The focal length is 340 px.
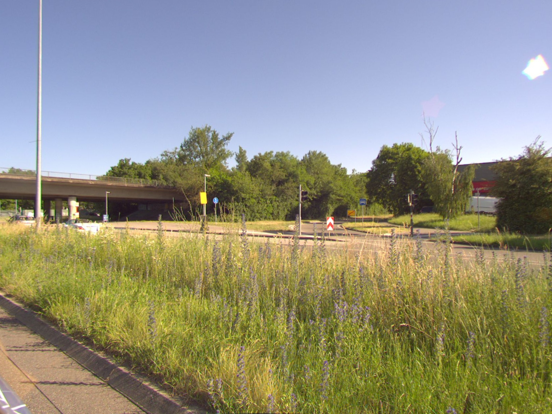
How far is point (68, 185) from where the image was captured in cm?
4995

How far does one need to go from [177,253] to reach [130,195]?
186 ft

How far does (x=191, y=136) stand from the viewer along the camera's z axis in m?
60.3

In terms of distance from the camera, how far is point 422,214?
44466 mm

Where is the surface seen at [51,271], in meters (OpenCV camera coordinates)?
(-4.42, 1.24, 6.62)

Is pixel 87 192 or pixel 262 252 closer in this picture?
pixel 262 252

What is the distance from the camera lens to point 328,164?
78.5 metres

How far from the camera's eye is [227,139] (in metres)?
61.0

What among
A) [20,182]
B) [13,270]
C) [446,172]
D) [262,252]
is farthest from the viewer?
[20,182]

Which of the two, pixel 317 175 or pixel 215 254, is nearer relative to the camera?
pixel 215 254

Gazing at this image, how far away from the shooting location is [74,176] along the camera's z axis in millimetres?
49875

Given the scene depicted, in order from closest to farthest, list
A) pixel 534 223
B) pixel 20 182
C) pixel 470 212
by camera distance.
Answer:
pixel 534 223
pixel 470 212
pixel 20 182

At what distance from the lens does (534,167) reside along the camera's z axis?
23468mm

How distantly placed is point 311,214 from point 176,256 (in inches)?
2670

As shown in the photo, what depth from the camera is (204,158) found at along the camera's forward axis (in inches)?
2319

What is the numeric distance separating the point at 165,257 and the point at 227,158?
5786 centimetres

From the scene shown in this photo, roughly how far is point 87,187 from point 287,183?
33.8 meters

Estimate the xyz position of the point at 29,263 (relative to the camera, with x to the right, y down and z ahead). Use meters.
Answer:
(-5.11, 1.14, 6.95)

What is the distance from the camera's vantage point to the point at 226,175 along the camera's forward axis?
211 ft

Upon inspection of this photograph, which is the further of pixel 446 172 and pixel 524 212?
pixel 446 172

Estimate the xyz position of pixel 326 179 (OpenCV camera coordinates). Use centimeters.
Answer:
(1094, -576, 7585)

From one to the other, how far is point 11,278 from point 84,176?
1997 inches

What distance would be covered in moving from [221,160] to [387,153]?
30.6 metres
